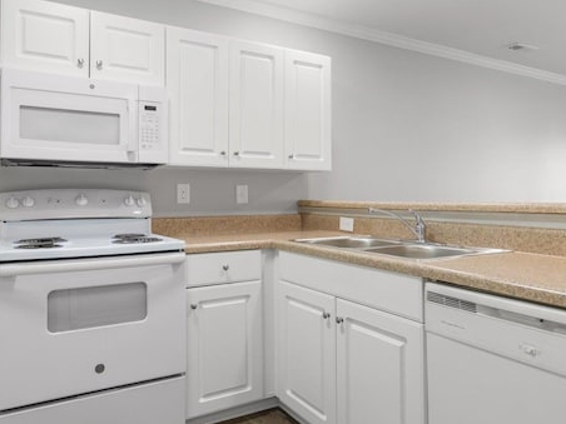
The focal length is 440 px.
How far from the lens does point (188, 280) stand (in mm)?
2057

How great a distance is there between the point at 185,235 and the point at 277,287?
696mm

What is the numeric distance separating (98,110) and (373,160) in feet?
7.25

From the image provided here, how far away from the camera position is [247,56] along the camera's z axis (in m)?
2.51

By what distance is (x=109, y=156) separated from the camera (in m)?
2.06

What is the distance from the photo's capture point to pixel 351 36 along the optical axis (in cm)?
341

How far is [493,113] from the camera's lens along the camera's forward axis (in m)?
4.31

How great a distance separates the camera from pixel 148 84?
219cm

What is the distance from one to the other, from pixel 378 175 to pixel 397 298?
215cm

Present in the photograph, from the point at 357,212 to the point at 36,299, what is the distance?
5.69ft

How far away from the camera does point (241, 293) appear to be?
2.20 meters

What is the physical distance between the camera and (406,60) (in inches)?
147

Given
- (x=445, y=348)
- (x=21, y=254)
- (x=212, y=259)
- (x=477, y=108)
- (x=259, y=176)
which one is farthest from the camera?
(x=477, y=108)

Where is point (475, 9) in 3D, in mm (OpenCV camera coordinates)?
(1343, -1425, 3143)

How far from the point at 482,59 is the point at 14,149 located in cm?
396

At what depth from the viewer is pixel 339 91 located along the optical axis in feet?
11.0

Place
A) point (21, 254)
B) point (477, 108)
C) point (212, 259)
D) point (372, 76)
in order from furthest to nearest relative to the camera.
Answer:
1. point (477, 108)
2. point (372, 76)
3. point (212, 259)
4. point (21, 254)

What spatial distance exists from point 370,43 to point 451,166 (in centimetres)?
133

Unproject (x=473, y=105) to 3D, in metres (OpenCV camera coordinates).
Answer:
(1.75, -0.98, 4.16)

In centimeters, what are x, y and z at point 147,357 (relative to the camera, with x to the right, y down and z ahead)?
(-59, 63, 191)

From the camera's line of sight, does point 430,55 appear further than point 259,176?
Yes

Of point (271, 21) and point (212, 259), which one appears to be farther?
point (271, 21)
